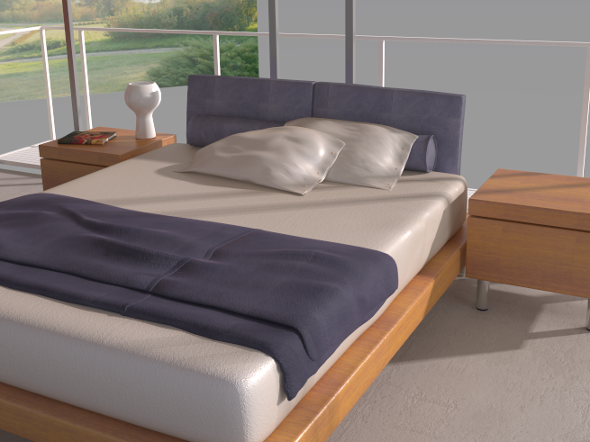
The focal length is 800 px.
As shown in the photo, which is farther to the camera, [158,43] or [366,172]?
[158,43]

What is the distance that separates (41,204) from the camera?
355 centimetres

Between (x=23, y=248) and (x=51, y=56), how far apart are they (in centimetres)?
2075

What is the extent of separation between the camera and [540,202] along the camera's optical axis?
3568 mm

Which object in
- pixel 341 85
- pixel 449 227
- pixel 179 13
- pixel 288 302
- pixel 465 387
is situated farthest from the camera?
pixel 179 13

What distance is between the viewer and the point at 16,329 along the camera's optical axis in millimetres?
2534

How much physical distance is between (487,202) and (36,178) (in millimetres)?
3844

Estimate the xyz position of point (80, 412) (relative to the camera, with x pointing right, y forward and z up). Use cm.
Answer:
(-67, 251, -60)

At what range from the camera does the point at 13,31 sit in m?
6.45

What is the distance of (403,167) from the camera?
3.94 metres

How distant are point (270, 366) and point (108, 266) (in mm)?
840

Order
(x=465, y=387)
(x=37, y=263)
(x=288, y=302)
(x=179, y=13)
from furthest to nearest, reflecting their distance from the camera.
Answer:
(x=179, y=13) → (x=465, y=387) → (x=37, y=263) → (x=288, y=302)

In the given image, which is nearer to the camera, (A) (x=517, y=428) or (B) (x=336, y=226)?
(A) (x=517, y=428)

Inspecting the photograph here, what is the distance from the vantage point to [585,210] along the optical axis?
11.4 feet

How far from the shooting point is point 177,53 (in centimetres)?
2377

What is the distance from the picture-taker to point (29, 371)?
254cm

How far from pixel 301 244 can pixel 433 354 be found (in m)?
0.84

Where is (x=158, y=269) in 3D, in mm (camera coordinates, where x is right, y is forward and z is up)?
(-479, 2815, -171)

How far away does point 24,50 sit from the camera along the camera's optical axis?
22022 mm

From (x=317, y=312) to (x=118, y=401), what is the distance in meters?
0.66

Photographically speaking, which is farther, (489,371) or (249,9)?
(249,9)

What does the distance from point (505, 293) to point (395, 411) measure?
124 centimetres

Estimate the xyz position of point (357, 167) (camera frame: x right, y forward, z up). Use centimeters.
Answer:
(30, 389, 26)
